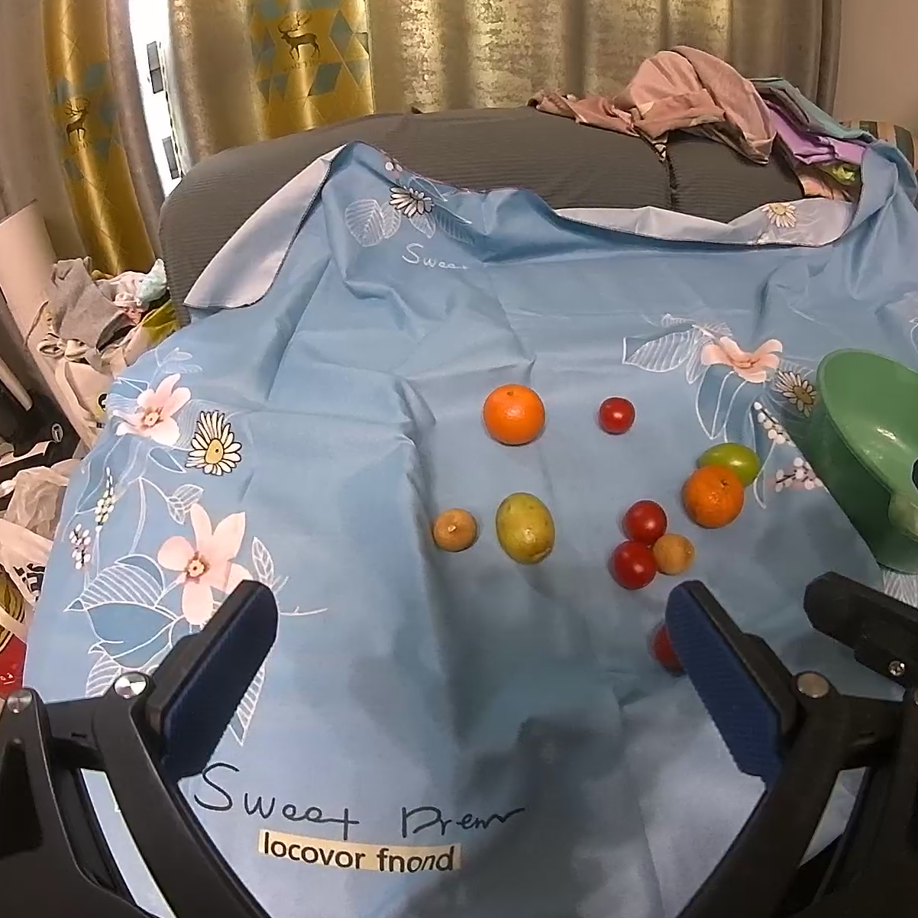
Which way along the image's horizontal axis does the dark red tomato @ (618, 412) need to go to meet the blue flowered cloth @ (460, 747)? Reply with left or right.
Left.
Is the green bowl @ (877, 416) found to the left or right of the green fruit @ (524, 519) in this wrist-cam image?
Right.
In this photo, with respect to the blue flowered cloth @ (460, 747), does the small red tomato @ (635, 567) appear left or right?
Right.
On the screen, to get to the blue flowered cloth @ (460, 747), which vertical direction does the green bowl @ (877, 416) need to take?
Down.
Is the green fruit @ (524, 519) narrow enough relative to a 10 millimetres gripper opening? (Y/N)
N.
